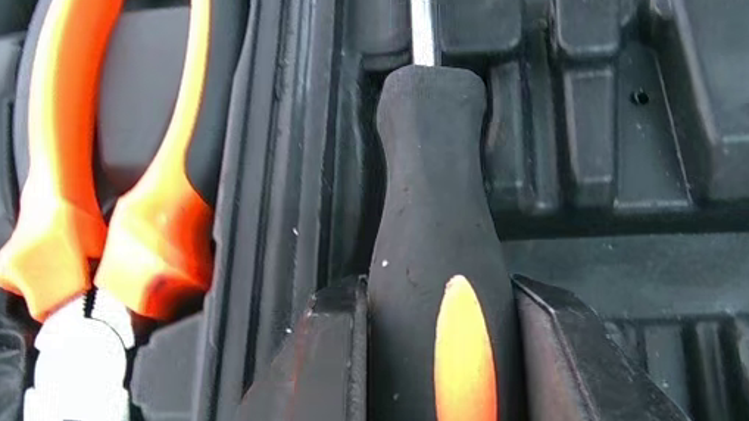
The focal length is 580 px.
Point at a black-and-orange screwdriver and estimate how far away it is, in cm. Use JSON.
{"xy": [440, 354], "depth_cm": 7.5}
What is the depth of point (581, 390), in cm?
6.3
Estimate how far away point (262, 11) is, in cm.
12.0
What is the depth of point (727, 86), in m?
0.102
